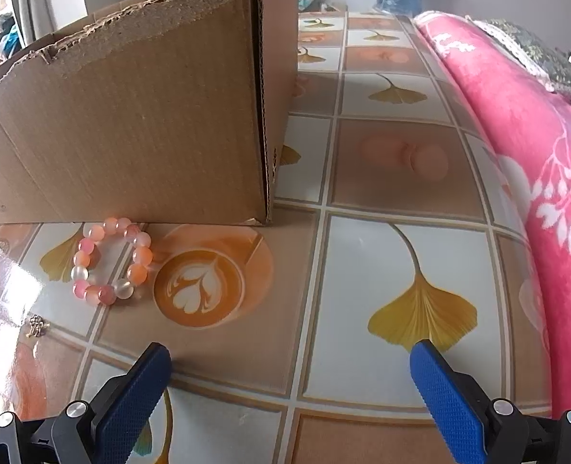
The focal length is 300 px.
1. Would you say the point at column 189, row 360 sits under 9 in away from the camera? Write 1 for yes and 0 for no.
1
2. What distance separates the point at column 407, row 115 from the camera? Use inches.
8 in
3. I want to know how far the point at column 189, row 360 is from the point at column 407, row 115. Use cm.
22 cm
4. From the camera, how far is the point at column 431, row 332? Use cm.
11 cm
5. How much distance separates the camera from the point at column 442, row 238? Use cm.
13 cm
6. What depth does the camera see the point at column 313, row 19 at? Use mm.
443 mm
